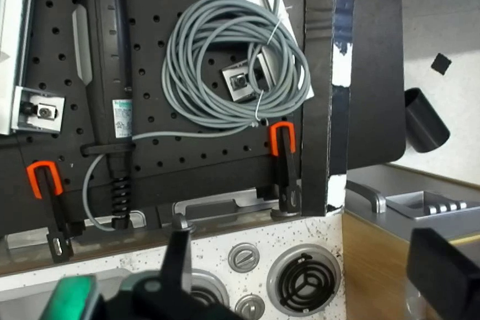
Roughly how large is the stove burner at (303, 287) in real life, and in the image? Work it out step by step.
True size ≈ 9.5 cm
Edge pixels: (291, 309), (319, 262)
Size in pixels = √((319 − 291)² + (309 − 262)²) = 55 px
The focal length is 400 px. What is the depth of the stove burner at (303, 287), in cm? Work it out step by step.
Distance = focal length × true size / size in pixels = 400 × 9.5 / 55 = 69.1 cm
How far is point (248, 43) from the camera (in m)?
0.440
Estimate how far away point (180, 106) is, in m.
0.442
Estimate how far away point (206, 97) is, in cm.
43.4
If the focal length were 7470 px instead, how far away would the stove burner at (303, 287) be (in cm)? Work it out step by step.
Distance = focal length × true size / size in pixels = 7470 × 9.5 / 55 = 1290.3 cm
